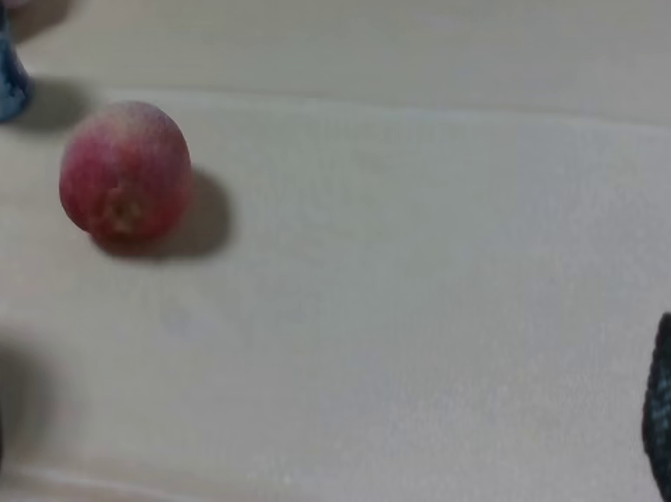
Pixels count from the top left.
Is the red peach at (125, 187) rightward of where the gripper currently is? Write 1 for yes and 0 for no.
0
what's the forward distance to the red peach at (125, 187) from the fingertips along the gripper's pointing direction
Roughly 286 millimeters.
